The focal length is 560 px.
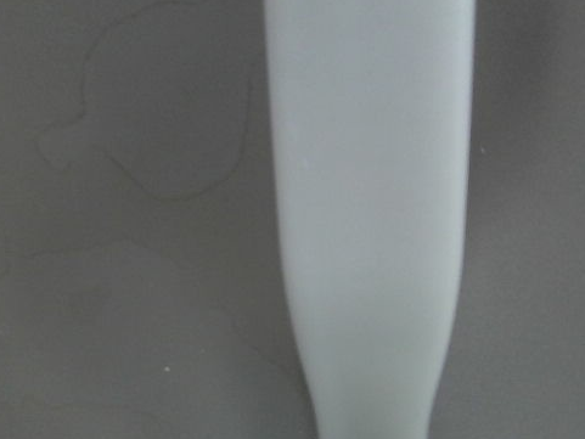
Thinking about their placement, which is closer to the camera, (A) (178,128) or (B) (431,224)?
(B) (431,224)

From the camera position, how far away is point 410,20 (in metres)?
0.15

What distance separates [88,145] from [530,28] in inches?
6.09

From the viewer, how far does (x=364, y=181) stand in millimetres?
155

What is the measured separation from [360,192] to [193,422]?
0.448ft

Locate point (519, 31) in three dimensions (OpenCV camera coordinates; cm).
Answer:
(7.3, -6.1, 18.1)

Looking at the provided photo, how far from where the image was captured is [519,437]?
8.86 inches

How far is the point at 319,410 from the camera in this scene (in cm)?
17.8

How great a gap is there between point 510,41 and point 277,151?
85mm

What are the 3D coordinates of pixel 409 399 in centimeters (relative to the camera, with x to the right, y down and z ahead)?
(3.7, 5.7, 17.4)

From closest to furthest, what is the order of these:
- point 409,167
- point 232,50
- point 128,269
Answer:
point 409,167 → point 232,50 → point 128,269

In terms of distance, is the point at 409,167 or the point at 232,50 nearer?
the point at 409,167

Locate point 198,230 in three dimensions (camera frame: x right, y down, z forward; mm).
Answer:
(-35, 4, 210)

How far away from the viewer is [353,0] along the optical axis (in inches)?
5.77

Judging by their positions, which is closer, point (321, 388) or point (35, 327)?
point (321, 388)

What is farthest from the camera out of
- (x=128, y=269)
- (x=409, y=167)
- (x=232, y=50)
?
(x=128, y=269)

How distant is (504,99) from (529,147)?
1.9 centimetres

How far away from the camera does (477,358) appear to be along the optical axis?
21.6 centimetres

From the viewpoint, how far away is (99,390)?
0.23 metres

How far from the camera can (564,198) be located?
0.641ft

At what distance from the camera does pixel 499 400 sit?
0.22 metres

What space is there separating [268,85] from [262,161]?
26mm

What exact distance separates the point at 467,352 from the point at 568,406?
49 millimetres
